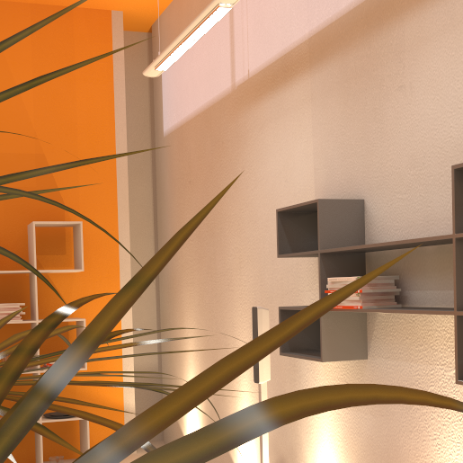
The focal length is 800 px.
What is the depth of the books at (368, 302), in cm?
368.1
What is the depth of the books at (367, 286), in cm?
367.9
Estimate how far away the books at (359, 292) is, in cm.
366.7
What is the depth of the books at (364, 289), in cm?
367.1
